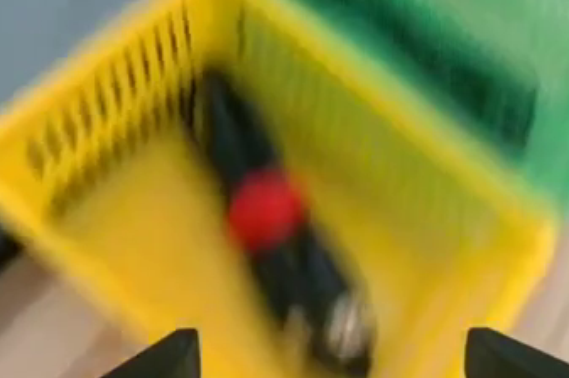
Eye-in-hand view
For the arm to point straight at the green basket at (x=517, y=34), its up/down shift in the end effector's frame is 6.9 cm up.
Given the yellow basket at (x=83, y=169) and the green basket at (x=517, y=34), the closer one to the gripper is the yellow basket.
